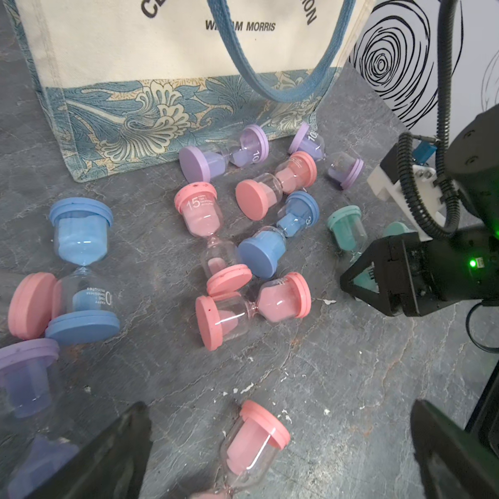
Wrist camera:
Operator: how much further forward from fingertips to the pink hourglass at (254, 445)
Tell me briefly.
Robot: Looks like 0.058 metres.
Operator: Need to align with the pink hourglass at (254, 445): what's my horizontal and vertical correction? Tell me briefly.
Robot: Approximately 0.018 metres to the left and 0.119 metres down.
